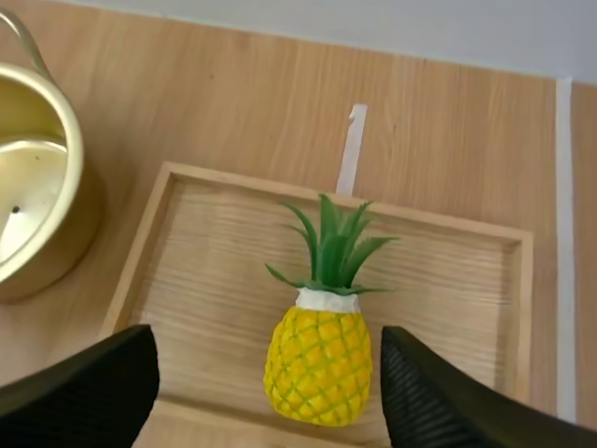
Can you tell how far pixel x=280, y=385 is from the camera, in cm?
20.7 cm
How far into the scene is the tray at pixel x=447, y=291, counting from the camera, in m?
0.267 m
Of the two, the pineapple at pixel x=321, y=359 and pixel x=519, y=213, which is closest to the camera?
the pineapple at pixel x=321, y=359
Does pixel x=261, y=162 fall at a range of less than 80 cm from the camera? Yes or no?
yes
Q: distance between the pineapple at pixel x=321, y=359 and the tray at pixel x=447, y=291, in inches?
4.4 in
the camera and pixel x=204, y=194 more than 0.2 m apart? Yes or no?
yes
